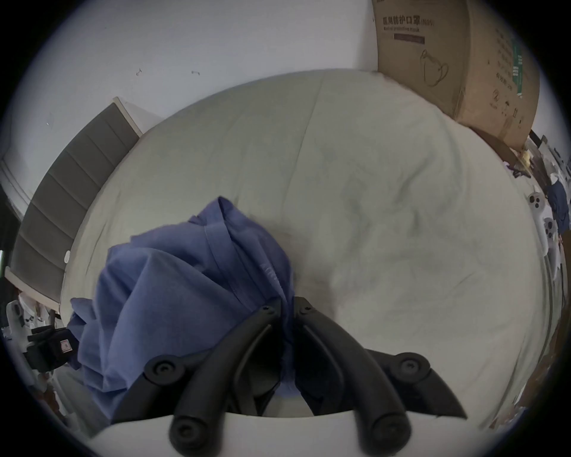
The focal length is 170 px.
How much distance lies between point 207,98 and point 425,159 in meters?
0.963

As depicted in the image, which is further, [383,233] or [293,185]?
[293,185]

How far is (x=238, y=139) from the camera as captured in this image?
0.263 metres

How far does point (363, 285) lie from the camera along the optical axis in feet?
0.389

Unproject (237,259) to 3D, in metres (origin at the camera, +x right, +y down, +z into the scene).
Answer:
(-0.041, 0.026, 0.138)

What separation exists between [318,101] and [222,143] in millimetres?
227

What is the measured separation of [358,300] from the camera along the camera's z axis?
0.114 metres

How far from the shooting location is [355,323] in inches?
4.18

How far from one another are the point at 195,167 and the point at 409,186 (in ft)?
1.027

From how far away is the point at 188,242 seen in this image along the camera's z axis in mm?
147

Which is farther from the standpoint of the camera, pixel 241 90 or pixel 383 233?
pixel 241 90

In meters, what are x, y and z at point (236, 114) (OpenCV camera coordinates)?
(-0.119, -0.280, 0.344)

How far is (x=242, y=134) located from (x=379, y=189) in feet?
0.814

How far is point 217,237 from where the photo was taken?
0.476ft

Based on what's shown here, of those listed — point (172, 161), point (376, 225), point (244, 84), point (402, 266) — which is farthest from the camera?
point (244, 84)

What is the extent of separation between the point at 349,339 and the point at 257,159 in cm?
22.5

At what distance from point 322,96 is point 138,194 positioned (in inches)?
18.53

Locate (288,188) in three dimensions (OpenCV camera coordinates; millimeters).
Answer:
(4, -44, 181)

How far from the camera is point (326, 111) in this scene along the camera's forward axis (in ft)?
0.869

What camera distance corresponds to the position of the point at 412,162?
16.8cm

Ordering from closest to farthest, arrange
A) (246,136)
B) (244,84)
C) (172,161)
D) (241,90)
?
(246,136) → (172,161) → (241,90) → (244,84)

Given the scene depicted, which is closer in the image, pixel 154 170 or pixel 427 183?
pixel 427 183

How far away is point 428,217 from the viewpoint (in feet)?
0.428
